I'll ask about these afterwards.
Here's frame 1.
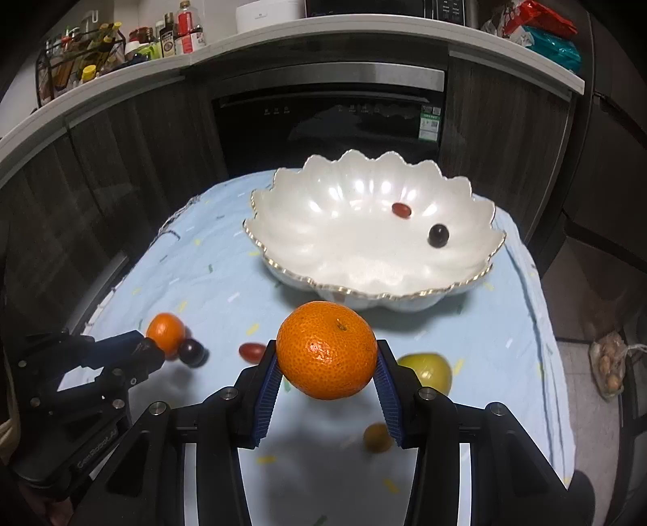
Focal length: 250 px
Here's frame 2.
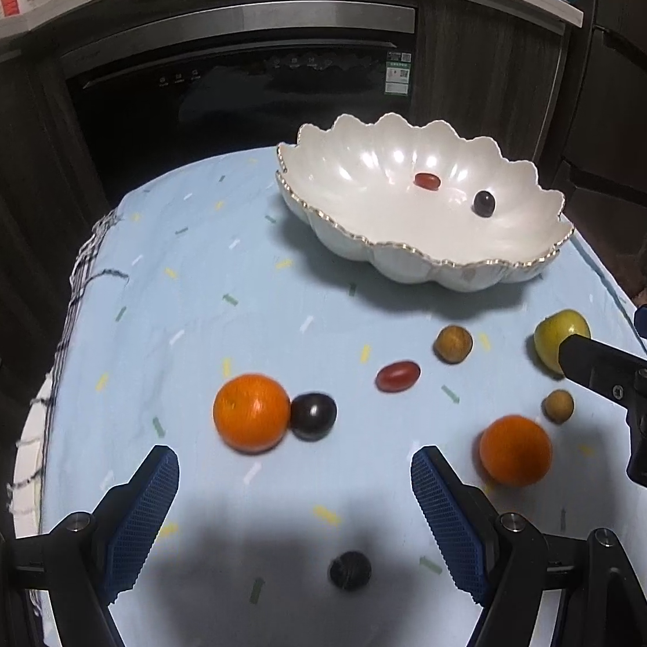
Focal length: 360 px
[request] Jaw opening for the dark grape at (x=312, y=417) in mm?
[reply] 26 millimeters
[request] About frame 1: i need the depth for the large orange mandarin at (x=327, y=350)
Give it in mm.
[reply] 92 millimeters
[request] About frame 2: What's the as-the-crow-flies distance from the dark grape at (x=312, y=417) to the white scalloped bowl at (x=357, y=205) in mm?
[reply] 239 millimeters
